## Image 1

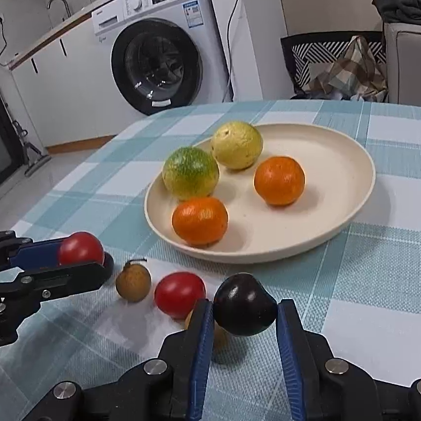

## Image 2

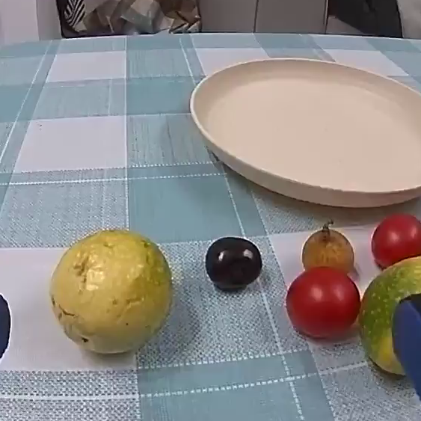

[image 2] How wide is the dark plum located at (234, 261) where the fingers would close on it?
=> 2.6 centimetres
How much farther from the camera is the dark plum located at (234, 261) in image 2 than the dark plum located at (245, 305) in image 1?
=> 8.8 centimetres
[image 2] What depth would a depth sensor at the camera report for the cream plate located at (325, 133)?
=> 33.2 centimetres
